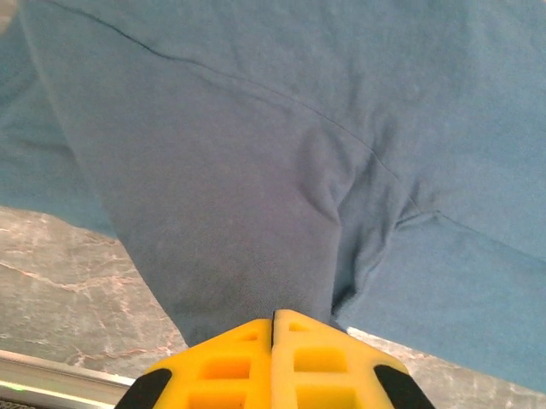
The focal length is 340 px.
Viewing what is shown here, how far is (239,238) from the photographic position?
18.5 centimetres

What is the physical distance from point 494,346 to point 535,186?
10.8 cm

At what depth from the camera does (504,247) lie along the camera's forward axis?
0.210m

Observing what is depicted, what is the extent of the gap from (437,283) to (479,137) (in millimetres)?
92

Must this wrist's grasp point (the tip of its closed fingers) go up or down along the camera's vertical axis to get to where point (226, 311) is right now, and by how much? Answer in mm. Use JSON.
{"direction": "down", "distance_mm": 24}

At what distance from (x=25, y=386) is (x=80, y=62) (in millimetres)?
196

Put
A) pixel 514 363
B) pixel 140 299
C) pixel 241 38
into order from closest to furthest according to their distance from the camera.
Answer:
pixel 241 38
pixel 140 299
pixel 514 363

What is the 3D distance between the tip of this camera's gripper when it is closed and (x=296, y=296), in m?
0.097

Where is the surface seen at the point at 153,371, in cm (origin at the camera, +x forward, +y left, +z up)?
(6.4, 2.2, -3.2)

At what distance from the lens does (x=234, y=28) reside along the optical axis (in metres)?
0.179

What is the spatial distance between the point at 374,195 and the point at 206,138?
0.100 m

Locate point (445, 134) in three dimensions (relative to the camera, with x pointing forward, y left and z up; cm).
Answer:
(19.5, -10.3, 4.2)

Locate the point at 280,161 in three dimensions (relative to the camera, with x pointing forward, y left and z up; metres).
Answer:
(0.185, -0.006, 0.024)

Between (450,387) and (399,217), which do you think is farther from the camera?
(450,387)

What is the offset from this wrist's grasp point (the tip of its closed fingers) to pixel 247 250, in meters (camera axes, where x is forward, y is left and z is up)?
(0.092, 0.013, 0.010)

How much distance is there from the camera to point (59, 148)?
182 millimetres

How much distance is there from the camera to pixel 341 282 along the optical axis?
0.656 ft

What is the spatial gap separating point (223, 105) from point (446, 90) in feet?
0.420

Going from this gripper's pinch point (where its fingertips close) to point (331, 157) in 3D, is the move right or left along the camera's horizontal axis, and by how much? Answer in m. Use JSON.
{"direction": "right", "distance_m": 0.034}

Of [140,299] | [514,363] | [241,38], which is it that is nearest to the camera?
[241,38]

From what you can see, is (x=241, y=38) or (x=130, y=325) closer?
(x=241, y=38)

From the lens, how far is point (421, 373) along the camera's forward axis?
219 millimetres

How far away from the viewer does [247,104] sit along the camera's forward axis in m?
0.181

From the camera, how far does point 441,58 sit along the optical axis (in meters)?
0.189

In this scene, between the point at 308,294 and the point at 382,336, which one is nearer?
the point at 308,294

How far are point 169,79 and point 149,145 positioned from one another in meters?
0.036

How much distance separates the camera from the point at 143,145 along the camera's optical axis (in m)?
0.176
